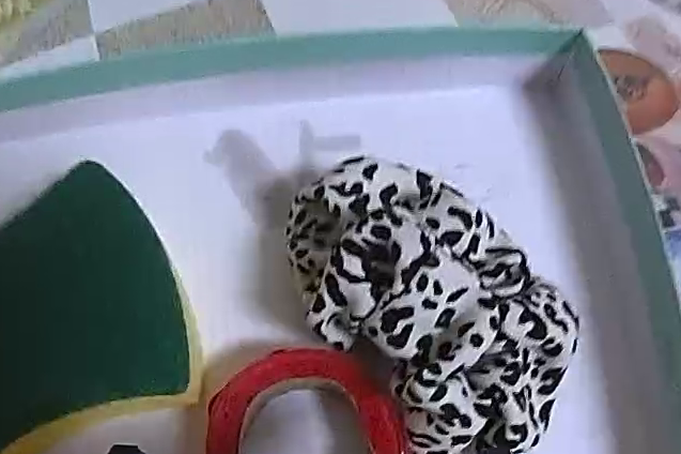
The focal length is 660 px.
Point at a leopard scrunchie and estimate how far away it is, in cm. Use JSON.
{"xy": [430, 302], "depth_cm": 15.4}
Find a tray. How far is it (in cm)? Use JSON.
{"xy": [645, 227], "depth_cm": 17.2}
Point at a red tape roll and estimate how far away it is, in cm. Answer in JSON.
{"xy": [292, 366], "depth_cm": 17.1}
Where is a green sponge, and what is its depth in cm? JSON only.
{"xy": [25, 322], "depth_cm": 16.4}
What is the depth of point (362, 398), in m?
0.167
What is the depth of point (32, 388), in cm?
15.9
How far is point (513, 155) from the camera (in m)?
0.207
